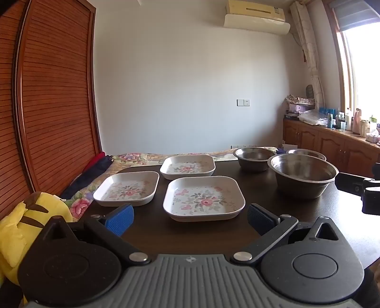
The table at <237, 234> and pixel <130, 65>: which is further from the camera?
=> pixel <130, 65>
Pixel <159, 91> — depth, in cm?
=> approximately 196.3 centimeters
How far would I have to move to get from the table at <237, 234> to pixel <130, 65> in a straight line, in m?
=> approximately 2.232 meters
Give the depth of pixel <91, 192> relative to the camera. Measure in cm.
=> approximately 77.6 centimeters
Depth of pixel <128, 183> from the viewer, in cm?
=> approximately 44.6 centimeters
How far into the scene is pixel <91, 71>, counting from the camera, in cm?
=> approximately 103.5 centimeters
